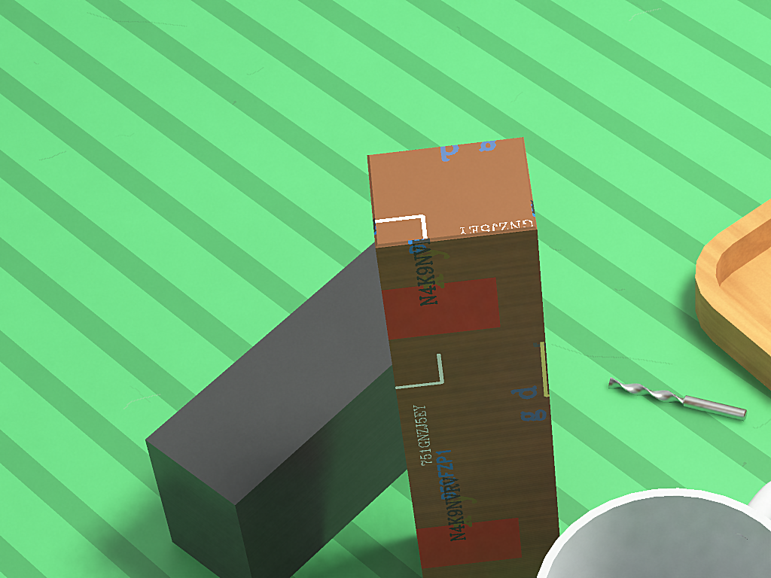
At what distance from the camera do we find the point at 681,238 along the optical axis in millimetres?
1041

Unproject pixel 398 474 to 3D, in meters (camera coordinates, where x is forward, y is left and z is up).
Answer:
(0.975, -0.005, -0.069)

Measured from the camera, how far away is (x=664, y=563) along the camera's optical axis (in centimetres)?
87.9

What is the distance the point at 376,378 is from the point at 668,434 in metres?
0.122

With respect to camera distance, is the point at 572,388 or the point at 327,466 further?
the point at 572,388

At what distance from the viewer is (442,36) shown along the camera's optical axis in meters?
1.130

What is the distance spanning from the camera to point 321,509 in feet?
3.099

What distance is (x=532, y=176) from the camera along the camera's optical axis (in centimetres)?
107.1

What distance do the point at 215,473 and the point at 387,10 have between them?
1.010 feet

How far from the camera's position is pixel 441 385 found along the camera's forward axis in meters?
0.833

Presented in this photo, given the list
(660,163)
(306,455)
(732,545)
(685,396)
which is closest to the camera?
(732,545)

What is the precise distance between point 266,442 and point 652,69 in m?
0.287

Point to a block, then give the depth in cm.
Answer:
(287, 436), 91.5 cm

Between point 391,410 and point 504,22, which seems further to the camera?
point 504,22

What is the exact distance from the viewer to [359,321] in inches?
37.25

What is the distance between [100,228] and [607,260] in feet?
0.689

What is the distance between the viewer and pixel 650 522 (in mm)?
861

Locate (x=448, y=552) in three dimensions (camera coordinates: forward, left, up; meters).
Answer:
(0.901, -0.022, -0.091)
